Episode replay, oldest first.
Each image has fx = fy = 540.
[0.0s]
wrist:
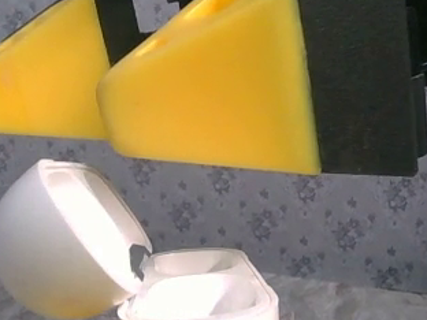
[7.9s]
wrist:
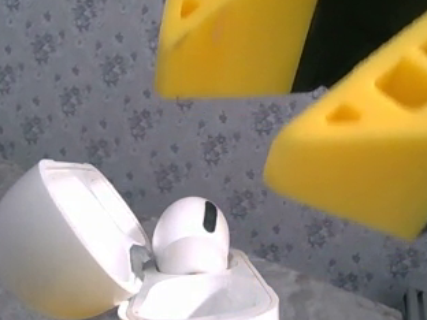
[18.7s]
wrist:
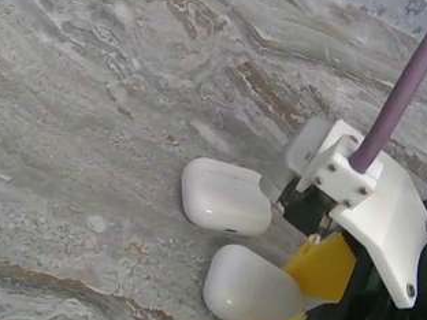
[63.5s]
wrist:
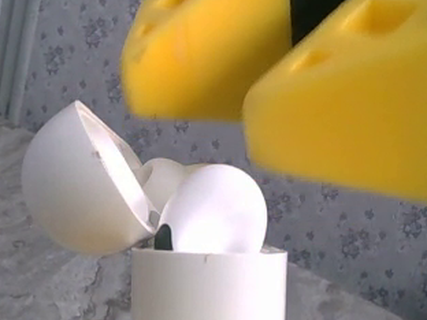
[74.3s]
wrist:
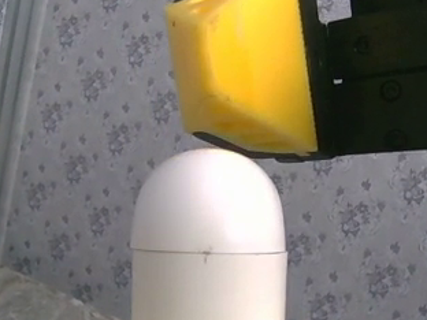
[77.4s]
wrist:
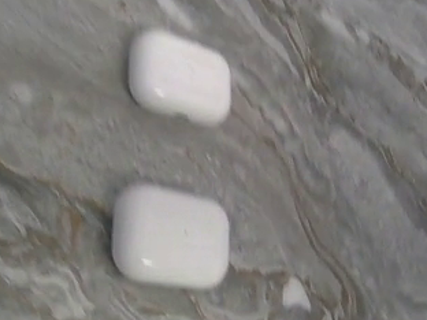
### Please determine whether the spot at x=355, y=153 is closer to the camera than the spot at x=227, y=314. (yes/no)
no

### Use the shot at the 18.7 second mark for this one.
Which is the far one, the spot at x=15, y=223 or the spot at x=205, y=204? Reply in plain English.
Looks like the spot at x=205, y=204.

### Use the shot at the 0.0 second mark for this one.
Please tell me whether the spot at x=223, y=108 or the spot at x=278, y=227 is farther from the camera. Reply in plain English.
The spot at x=278, y=227 is further away.

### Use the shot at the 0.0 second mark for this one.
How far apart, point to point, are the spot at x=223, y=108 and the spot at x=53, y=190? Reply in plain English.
The distance is about 3.2 centimeters.

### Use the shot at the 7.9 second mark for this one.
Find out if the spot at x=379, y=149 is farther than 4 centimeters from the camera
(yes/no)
yes

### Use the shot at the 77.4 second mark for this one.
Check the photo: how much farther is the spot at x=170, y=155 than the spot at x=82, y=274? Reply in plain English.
Roughly 5.1 centimeters farther from the camera.

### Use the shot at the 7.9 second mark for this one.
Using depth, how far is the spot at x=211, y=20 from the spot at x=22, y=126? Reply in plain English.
Approximately 69.5 centimeters.

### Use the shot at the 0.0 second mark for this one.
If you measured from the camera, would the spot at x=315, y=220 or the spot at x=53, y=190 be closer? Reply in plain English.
The spot at x=53, y=190 is nearer the lens.

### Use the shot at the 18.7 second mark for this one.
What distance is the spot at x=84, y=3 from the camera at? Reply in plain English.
It's about 36.3 centimeters away.

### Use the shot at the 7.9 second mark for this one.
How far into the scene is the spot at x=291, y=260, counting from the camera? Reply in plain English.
73.8 centimeters, roughly.

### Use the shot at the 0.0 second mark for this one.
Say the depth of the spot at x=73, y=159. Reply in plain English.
I'd say 72.7 centimeters.

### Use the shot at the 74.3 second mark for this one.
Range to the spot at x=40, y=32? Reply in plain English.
75.4 centimeters from the camera.

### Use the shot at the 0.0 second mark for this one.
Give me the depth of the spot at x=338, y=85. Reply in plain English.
It's about 9.5 centimeters away.

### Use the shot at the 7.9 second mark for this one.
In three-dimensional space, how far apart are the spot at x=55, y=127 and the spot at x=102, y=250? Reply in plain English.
About 71.3 centimeters, straight-line.

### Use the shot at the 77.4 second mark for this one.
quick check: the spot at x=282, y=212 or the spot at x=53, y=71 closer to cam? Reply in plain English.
Should be the spot at x=53, y=71.

